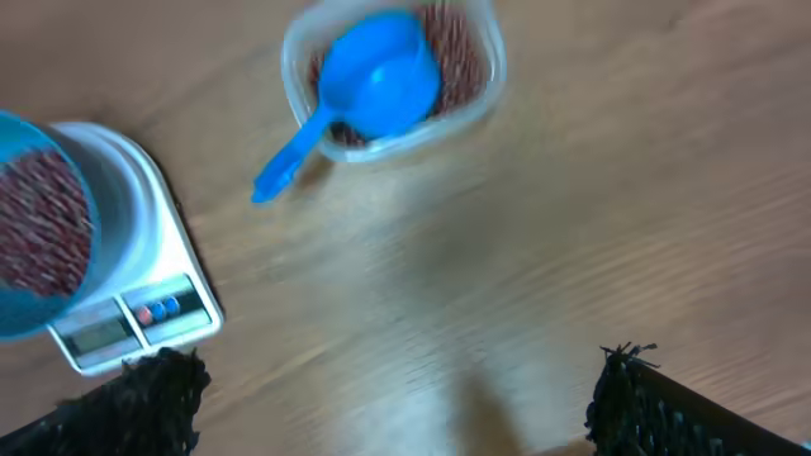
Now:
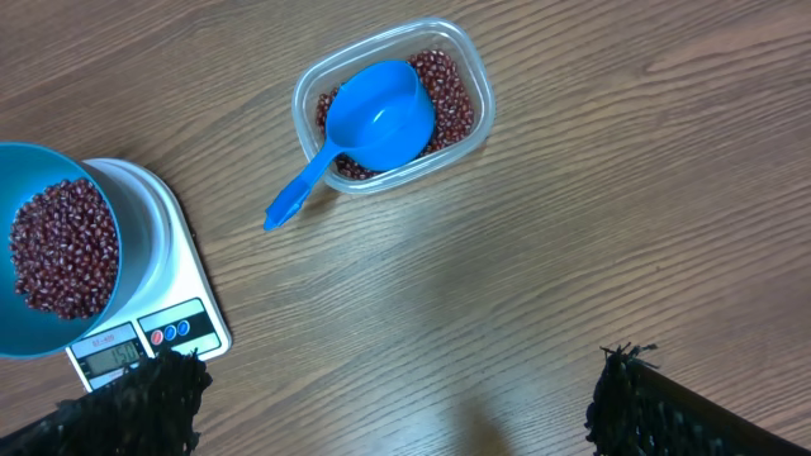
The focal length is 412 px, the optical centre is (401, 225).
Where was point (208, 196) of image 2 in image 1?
[193, 165]
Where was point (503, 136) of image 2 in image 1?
[514, 99]
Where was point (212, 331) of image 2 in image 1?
[201, 307]
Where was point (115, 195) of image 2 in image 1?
[87, 164]
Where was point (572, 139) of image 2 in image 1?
[587, 104]
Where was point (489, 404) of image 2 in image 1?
[491, 383]
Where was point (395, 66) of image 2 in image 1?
[396, 18]
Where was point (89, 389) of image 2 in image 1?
[79, 372]
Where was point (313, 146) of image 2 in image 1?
[305, 110]
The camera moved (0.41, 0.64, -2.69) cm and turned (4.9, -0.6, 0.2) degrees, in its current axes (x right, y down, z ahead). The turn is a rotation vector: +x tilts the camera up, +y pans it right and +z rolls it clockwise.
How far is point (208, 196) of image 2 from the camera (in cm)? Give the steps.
In image 1: (193, 165)
Lens distortion: small
Corrected for the turn = (193, 165) rotated by (-4.9, 0.6, -0.2) degrees = (200, 202)
Shift in x = 200 - 208 = -8 px, too small to triangulate
Estimated depth ≈ 41.4 cm
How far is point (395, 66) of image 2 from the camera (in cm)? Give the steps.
In image 1: (396, 18)
Lens distortion: small
Corrected for the turn = (396, 18) rotated by (-4.9, 0.6, -0.2) degrees = (400, 60)
Shift in y = 60 - 66 = -6 px, too small to triangulate
Estimated depth ≈ 33.6 cm
